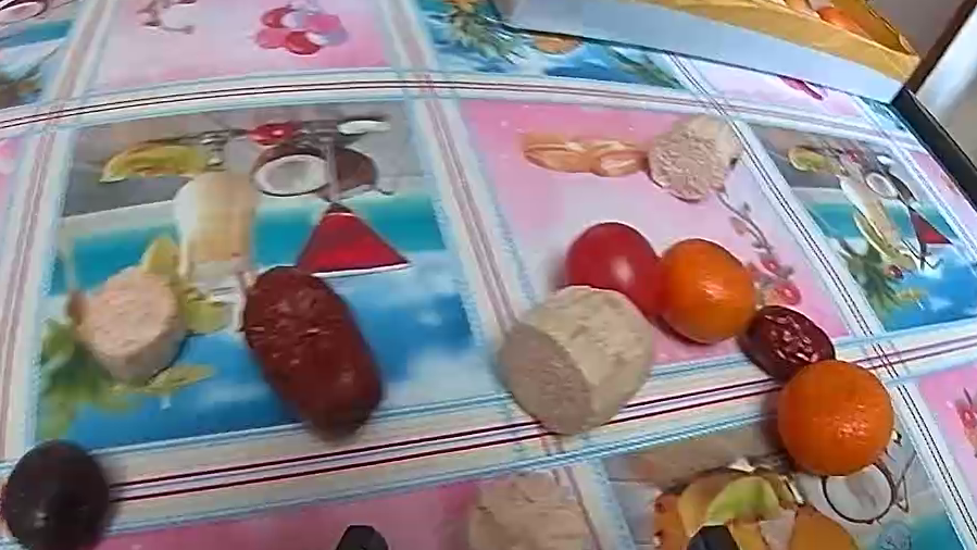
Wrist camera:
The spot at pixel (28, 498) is 0.018 metres above the table.
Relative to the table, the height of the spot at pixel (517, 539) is 0.020 metres.
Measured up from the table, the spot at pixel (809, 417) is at 0.020 metres.
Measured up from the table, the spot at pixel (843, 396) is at 0.027 metres.
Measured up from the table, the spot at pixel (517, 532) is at 0.020 metres.
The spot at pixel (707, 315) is 0.017 metres above the table.
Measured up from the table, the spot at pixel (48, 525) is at 0.015 metres.
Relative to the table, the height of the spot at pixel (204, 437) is 0.000 metres.
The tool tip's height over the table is 0.026 metres.
